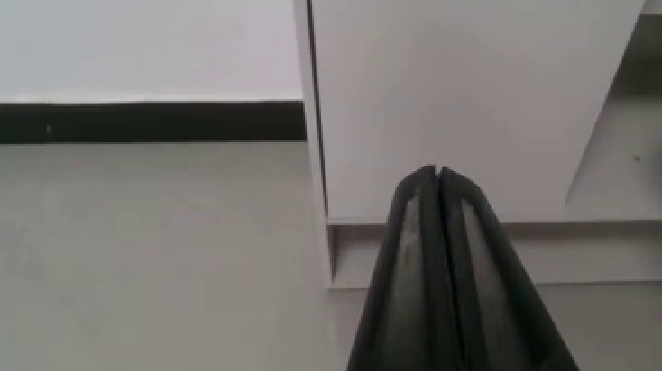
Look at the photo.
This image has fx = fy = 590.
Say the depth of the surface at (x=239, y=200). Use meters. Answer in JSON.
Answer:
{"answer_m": 0.715}
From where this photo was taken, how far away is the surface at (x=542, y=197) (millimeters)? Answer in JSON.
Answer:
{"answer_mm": 522}
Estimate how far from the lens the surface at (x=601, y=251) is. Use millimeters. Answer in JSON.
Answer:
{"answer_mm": 646}
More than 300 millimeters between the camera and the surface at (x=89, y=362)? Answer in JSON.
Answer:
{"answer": true}
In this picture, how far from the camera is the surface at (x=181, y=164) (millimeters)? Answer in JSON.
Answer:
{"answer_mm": 747}
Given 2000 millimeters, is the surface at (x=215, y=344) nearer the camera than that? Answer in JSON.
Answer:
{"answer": true}
